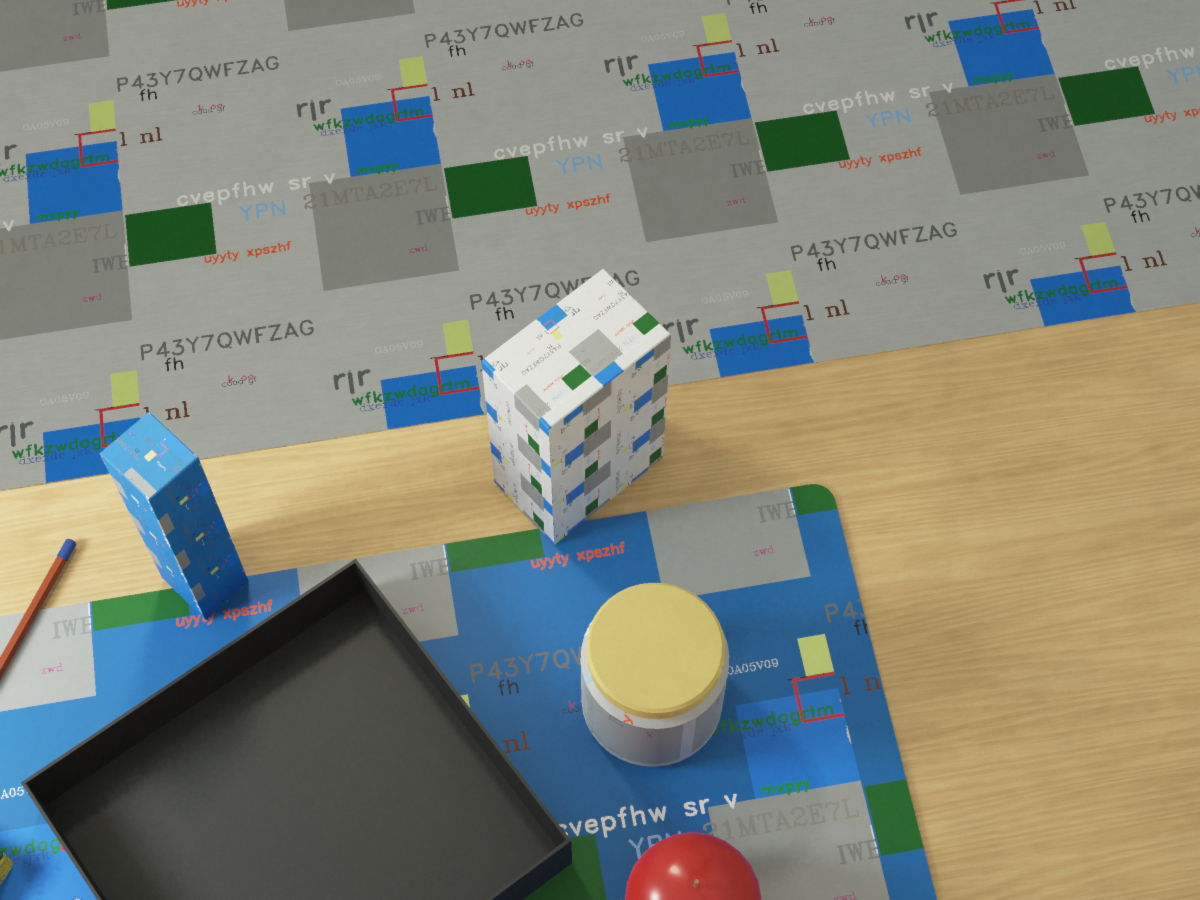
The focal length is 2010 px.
### If you measured straight from the point at 375,875 to the jar @ 653,674 with a ruler, what would you get? [cm] Digits only.
21

### If you measured straight from the box @ 577,405 to the bin @ 303,774 with a ruler, what would you get? [cm] Digits only.
29

### If you measured straight from the point at 335,891 to the point at 250,835 with a ruler, what would you get? [cm] Digits only.
6

### If you measured straight from the point at 209,468 to the point at 392,234 with a ruler, what would you get? [cm] Digits only.
104

### If you measured straight from the point at 300,642 to the point at 903,549 with a ruler, what would you get? [cm] Digits only.
40

### What is the depth value of the bin @ 303,774? [cm] Digits only.
124

### Guess how far the jar @ 653,674 is from the lens. [cm] Digits only.
117

### Find the distance between the box @ 577,405 and the camera. [cm] Digits only.
117

